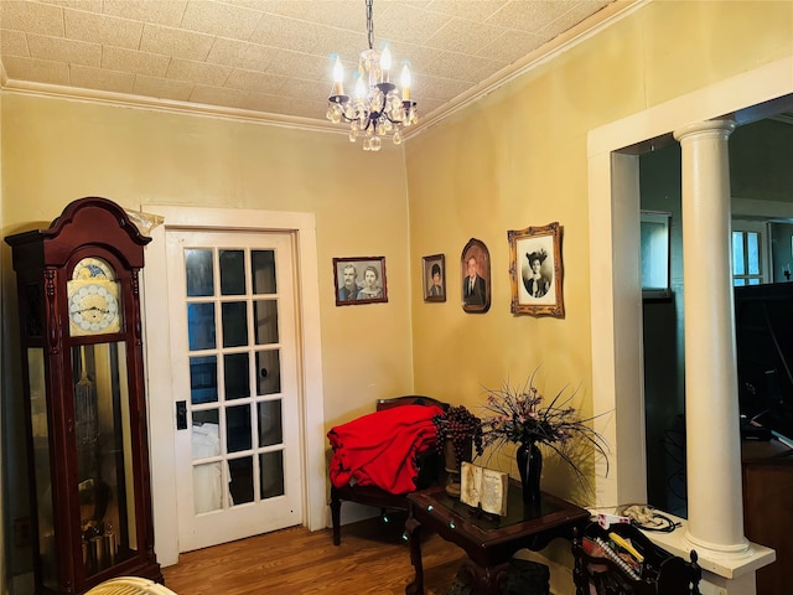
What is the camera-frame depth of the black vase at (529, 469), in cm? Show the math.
Edges: (529, 442), (529, 504)
Real span across the line of sight ≈ 27.0 cm
Span in the image = 504 - 442 = 62 px
Focal length ≈ 530 px
Distance = focal length × real span / span in the image = 530 × 27.0 / 62 = 230.8 cm
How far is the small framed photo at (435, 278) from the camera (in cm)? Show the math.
Edges: (433, 254), (435, 302)
Real span across the line of sight ≈ 31.8 cm
Span in the image = √((435 - 433)² + (302 - 254)²) = 48 px
Distance = focal length × real span / span in the image = 530 × 31.8 / 48 = 351.1 cm
